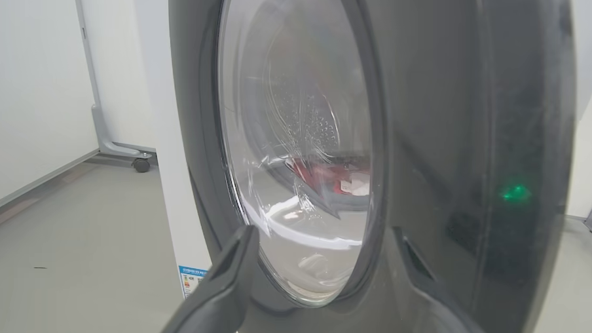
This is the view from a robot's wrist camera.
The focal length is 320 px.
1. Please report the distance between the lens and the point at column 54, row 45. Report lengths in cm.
about 102.1 cm
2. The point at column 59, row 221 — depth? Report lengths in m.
about 0.944 m
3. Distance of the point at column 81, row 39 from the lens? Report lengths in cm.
about 110.9 cm
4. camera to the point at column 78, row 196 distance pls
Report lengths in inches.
about 42.4 in
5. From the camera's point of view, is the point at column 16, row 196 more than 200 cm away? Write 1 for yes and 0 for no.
0
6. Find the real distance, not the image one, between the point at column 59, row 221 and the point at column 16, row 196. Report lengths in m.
about 0.159 m
